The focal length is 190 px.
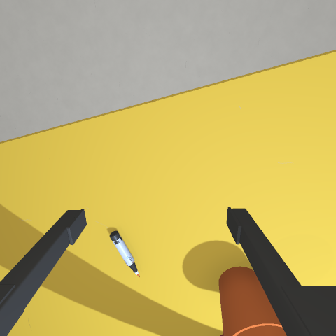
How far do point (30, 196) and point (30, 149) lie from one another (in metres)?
0.068

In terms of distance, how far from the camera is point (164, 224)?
0.888 ft

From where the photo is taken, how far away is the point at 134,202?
0.853 feet

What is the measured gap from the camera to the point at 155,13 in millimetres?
865

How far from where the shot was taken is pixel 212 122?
224mm

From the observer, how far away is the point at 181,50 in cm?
91.3

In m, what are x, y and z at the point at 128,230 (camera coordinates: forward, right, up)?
(0.275, -0.057, -0.089)

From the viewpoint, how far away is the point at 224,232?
0.274 m

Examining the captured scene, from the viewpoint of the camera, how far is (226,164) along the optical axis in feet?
0.789

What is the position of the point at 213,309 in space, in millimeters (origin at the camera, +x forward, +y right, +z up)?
(325, 76, -239)

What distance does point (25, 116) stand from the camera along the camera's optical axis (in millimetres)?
1019

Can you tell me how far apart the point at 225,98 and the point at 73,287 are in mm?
366

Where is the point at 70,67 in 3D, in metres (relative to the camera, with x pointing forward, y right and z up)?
(0.939, -0.482, 0.500)

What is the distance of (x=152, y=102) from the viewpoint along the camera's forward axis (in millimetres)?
217

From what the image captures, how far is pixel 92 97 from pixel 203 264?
97.1 centimetres

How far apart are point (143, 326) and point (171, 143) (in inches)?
13.21
